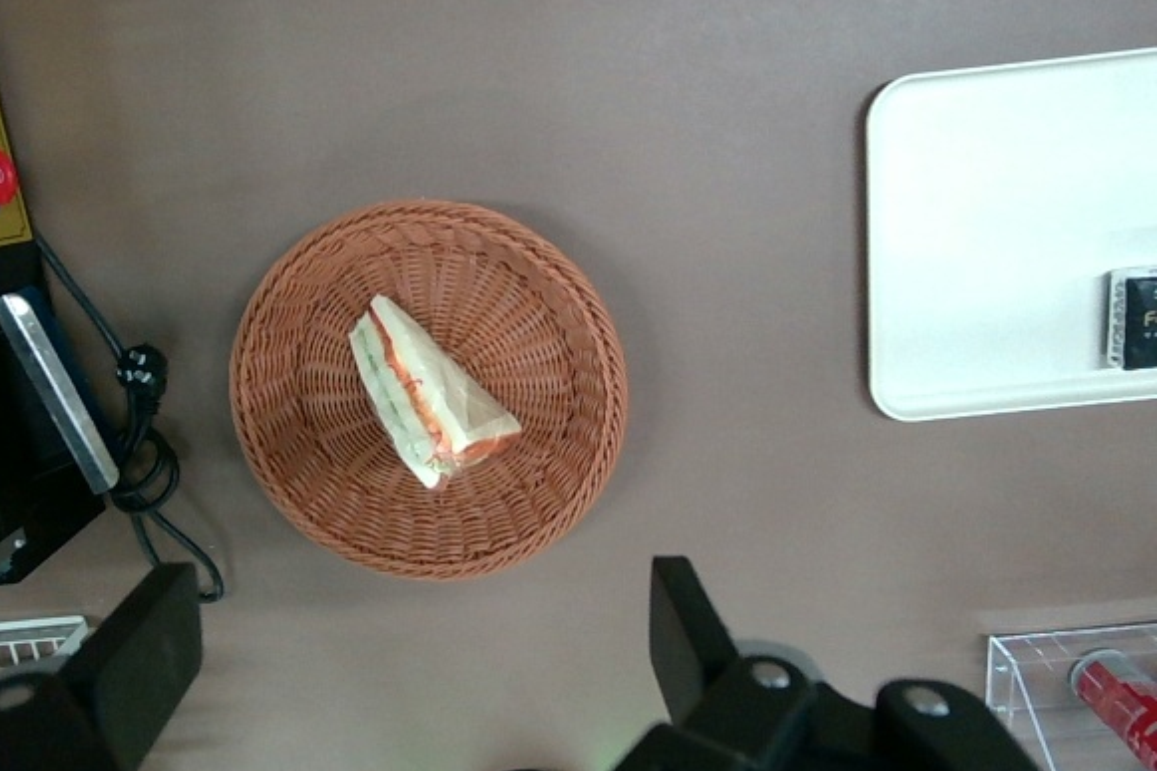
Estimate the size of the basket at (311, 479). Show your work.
Physical size ~ 29.2 cm
Edges: (230, 391), (628, 391)
Size in the image = 628 - 230 = 398 px
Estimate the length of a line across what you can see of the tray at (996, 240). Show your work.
Physical size ~ 26.6 cm
Edges: (1009, 64), (1013, 410)
Size in the image = sqrt((1013 - 1009)**2 + (410 - 64)**2) = 346 px
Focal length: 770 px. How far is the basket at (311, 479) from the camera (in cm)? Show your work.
Depth = focal length * physical size / size in the image = 770 * 29.2 / 398 = 56.5 cm
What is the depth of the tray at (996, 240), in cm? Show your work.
Depth = focal length * physical size / size in the image = 770 * 26.6 / 346 = 59.2 cm
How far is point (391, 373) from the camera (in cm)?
54.5
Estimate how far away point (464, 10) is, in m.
0.556
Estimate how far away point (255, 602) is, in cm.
66.9
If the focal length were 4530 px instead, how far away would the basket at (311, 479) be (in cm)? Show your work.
Depth = focal length * physical size / size in the image = 4530 * 29.2 / 398 = 332.4 cm
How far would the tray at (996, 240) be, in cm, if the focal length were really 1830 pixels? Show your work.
Depth = focal length * physical size / size in the image = 1830 * 26.6 / 346 = 140.7 cm
